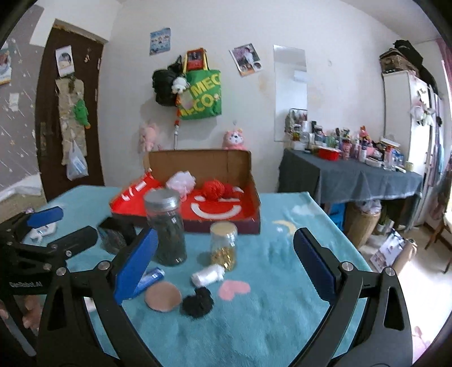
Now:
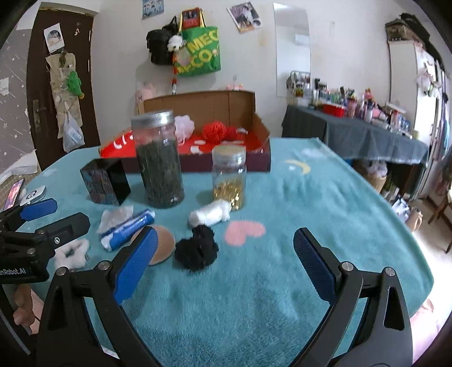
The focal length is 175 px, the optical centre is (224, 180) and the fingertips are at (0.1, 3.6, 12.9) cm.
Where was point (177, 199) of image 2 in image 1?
[181, 260]
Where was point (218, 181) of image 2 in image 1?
[214, 249]
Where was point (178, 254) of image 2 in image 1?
[184, 306]
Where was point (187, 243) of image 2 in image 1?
[191, 300]
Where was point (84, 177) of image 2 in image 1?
[100, 232]
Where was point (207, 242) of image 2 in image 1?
[205, 299]
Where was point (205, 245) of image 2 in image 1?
[204, 301]
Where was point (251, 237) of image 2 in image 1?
[238, 294]
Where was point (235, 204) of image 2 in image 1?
[228, 266]
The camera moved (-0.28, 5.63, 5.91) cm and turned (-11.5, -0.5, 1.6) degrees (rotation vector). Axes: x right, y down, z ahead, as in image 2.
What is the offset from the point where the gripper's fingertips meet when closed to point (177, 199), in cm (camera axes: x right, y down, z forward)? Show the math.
Same point in image 1: (181, 260)
Lens distortion: too large to triangulate
Estimated depth ≈ 23.8 cm
Right of the camera ≈ -6.6 cm
Down from the camera ≈ 2.7 cm
From the fingertips = (right, down, depth) − fingertips = (-6.6, 2.7, 23.8) − (0.1, 3.6, 12.9) = (-6.7, -0.9, 10.9) cm
Between the fingers? no
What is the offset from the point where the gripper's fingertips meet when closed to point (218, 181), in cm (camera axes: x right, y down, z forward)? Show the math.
Same point in image 1: (214, 249)
Lens distortion: too large to triangulate
Estimated depth ≈ 21.2 cm
Right of the camera = (x − centre x) × depth / focal length = (218 − 224) × 21.2 / 175 = -0.7 cm
Down from the camera = (y − centre y) × depth / focal length = (181 − 180) × 21.2 / 175 = 0.1 cm
From the fingertips = (right, down, depth) − fingertips = (-0.7, 0.1, 21.2) − (0.1, 3.6, 12.9) = (-0.8, -3.5, 8.3) cm
Between the fingers? no
